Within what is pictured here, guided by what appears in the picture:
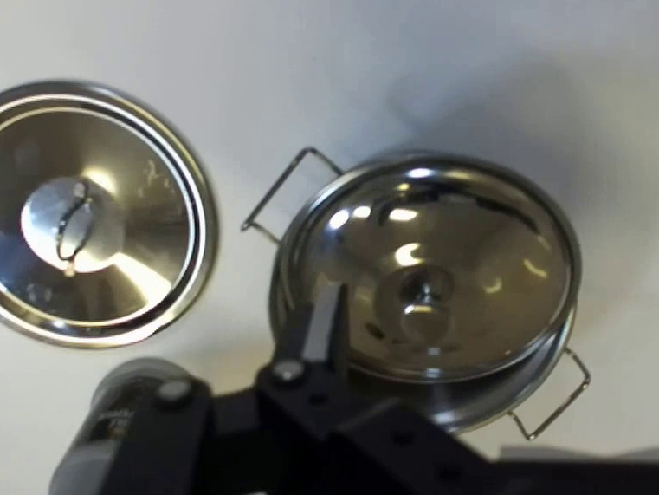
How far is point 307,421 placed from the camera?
103mm

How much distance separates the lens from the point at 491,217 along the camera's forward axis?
0.603ft

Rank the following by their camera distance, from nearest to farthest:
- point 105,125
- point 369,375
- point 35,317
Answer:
1. point 369,375
2. point 105,125
3. point 35,317

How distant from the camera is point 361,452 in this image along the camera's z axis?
9.0 cm

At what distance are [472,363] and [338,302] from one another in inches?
2.99

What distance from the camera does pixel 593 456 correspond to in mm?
264

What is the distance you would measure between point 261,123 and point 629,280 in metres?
0.151

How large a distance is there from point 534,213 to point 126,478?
0.133m

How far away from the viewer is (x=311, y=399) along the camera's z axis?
0.109 metres

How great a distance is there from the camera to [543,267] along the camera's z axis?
0.187m

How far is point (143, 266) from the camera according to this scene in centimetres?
24.4

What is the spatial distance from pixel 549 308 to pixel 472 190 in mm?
46

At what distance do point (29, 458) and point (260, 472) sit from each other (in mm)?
201

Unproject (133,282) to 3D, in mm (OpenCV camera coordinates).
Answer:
(-72, 13, 246)

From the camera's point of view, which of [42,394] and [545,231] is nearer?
[545,231]

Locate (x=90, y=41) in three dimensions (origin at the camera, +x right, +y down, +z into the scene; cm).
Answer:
(-7.8, -6.8, 22.0)

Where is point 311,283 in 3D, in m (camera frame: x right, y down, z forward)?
(-0.005, 0.011, 0.201)

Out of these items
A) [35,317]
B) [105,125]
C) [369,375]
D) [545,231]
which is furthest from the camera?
[35,317]

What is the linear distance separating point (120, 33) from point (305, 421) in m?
0.164

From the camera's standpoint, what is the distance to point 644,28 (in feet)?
0.670

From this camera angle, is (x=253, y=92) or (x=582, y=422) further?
(x=582, y=422)

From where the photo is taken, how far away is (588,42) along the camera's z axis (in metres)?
0.207

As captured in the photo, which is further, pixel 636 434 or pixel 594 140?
pixel 636 434
